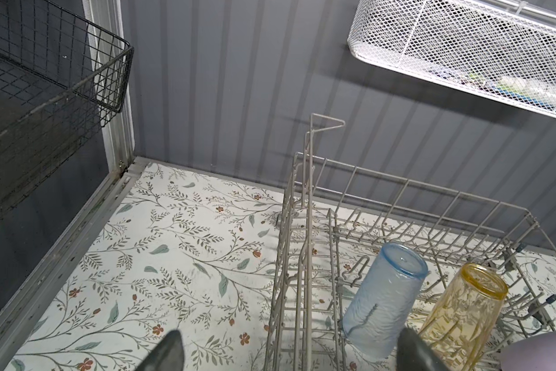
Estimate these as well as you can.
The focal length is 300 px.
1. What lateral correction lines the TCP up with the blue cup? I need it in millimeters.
Around 125 millimeters right.
